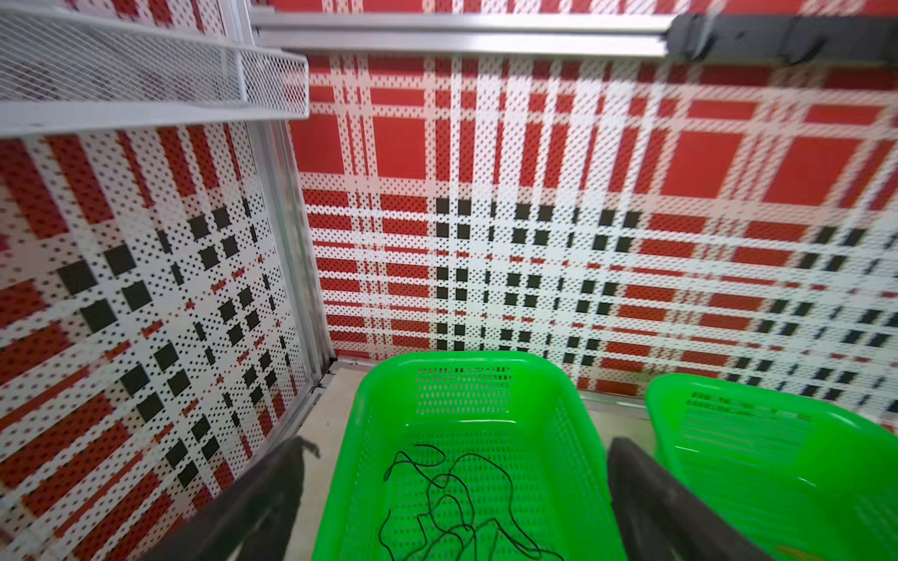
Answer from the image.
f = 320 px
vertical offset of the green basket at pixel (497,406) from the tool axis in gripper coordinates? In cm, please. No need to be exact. 27 cm down.
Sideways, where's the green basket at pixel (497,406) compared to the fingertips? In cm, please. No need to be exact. 6 cm to the right.
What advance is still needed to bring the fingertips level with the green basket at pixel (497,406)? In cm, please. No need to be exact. 26 cm.
